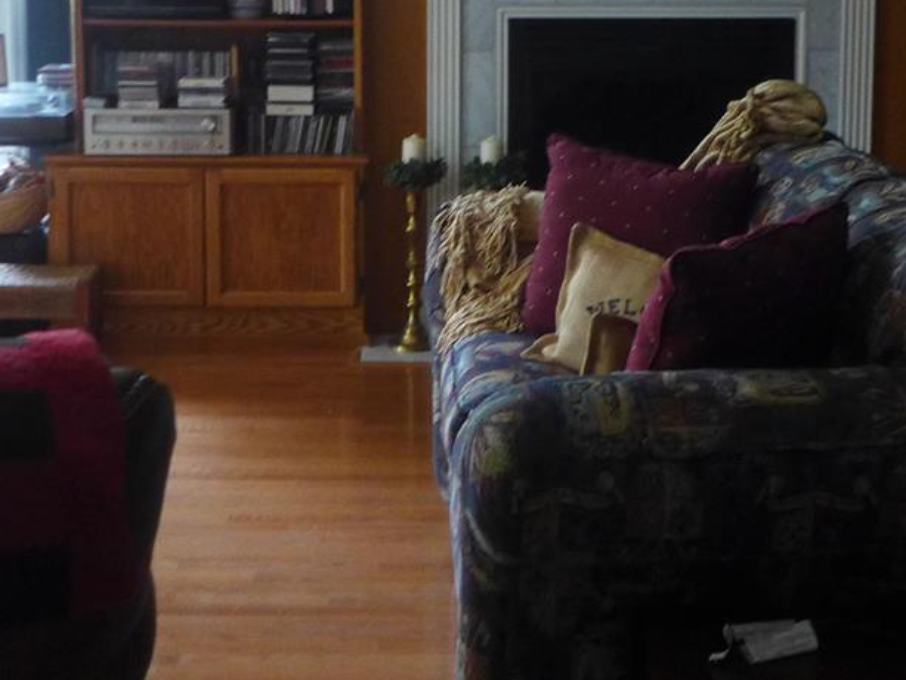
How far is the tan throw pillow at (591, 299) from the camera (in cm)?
276.7
